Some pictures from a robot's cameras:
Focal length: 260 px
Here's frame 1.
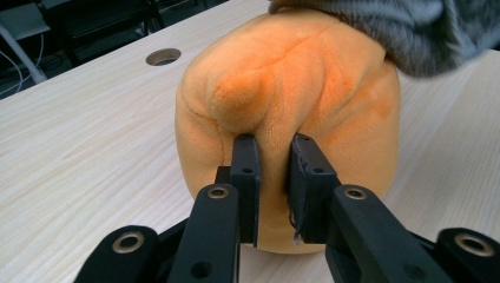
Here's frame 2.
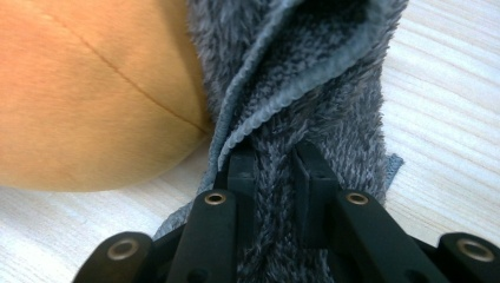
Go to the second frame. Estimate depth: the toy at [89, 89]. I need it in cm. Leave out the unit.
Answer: 8.2
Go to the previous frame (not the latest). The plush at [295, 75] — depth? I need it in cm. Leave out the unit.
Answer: 10.8
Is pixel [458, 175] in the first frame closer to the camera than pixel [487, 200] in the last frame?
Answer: no
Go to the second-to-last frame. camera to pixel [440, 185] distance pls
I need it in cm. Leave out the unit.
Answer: 18.8
